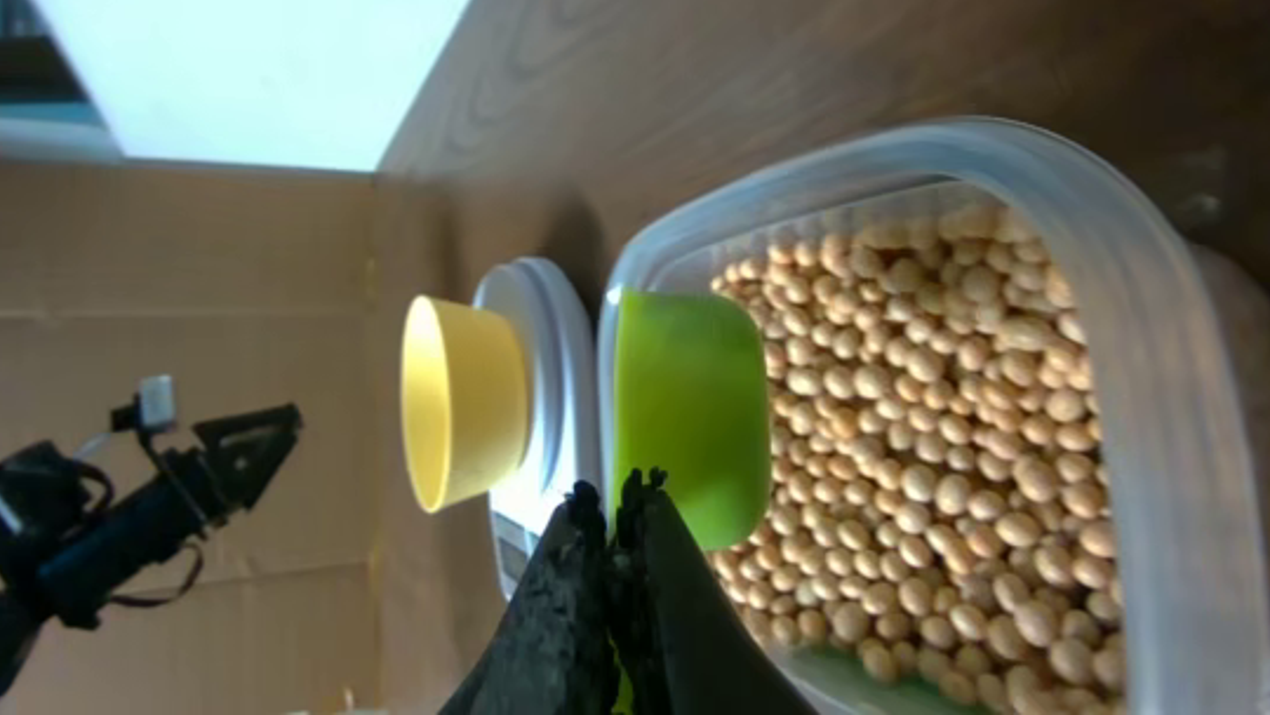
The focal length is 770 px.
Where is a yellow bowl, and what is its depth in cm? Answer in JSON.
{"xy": [466, 408], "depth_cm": 37.8}
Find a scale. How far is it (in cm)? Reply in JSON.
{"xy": [523, 292], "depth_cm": 42.1}
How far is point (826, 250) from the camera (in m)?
0.17
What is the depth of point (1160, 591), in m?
0.09
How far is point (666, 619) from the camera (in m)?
0.07
